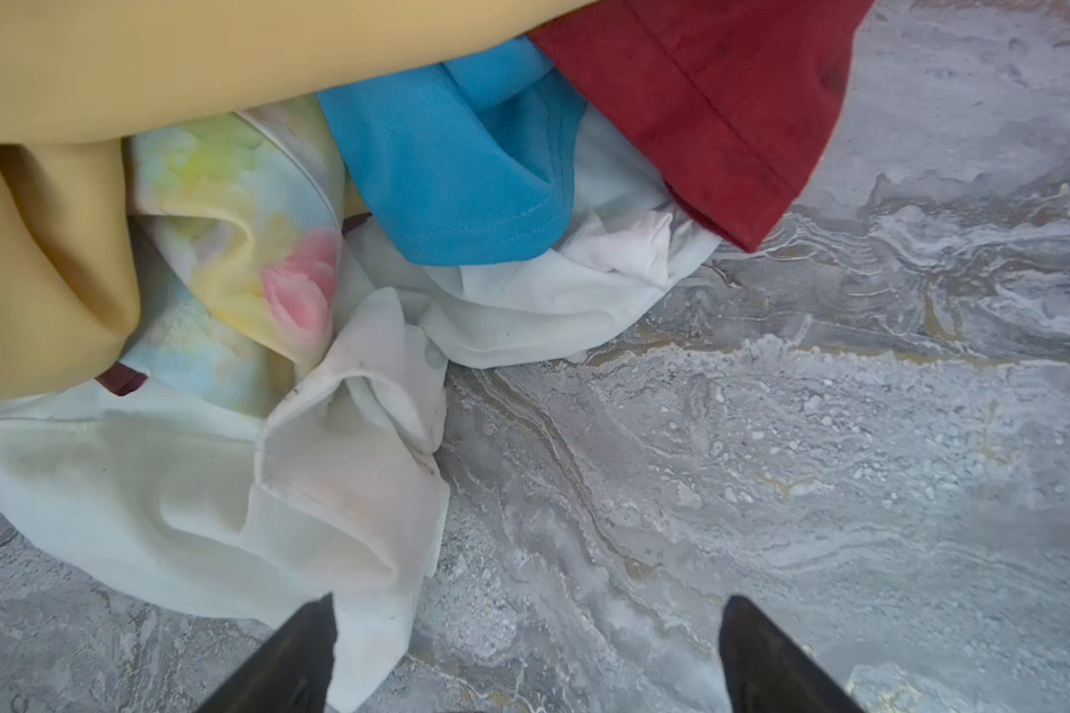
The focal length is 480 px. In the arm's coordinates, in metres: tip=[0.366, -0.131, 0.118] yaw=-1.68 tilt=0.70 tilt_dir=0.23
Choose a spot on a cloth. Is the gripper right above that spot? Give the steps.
Cloth: pixel (456, 170)
Where the gripper would land: (593, 533)
Error right in the image ≈ -0.032 m
Error up in the image ≈ 0.116 m
Image right, in the arm's axes = (cos(yaw), sin(yaw)) = (cos(-1.68), sin(-1.68)) = (-0.109, -0.994)
Image up, in the arm's axes = (-sin(yaw), cos(yaw)) = (0.994, -0.109)
Move = error right × image right + error up × image up = -0.032 × (-0.109, -0.994) + 0.116 × (0.994, -0.109) = (0.119, 0.019) m
Goal = tip + move = (0.366, -0.131) + (0.119, 0.019) = (0.485, -0.112) m
Length of the move = √(0.119² + 0.019²) = 0.121 m
Lined up (within 0.02 m)? 0.121 ≥ 0.02, so no
